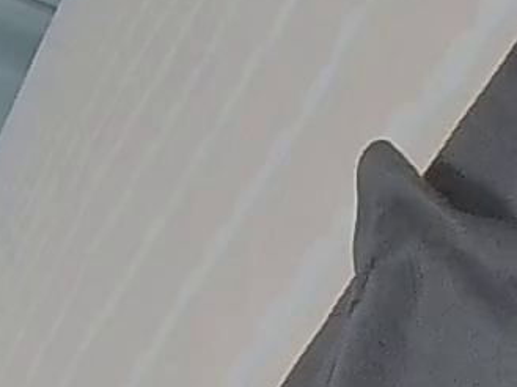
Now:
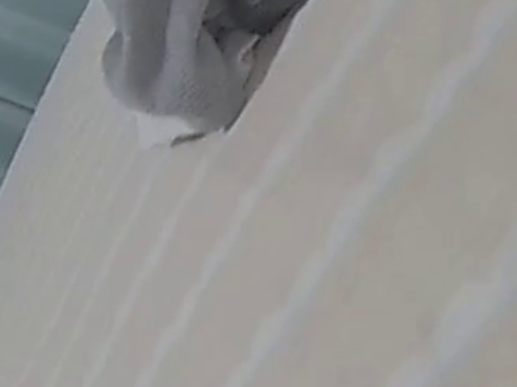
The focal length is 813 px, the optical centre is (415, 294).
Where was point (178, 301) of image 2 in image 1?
out of view
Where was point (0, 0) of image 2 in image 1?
out of view
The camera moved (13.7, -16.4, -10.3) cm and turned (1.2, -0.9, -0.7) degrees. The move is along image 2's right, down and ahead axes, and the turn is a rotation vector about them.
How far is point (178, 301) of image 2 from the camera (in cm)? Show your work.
Match in image 1: out of view, so can't triangulate
Estimated depth: about 39.9 cm
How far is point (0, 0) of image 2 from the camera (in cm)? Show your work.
Match in image 1: out of view, so can't triangulate
Estimated depth: about 147.9 cm
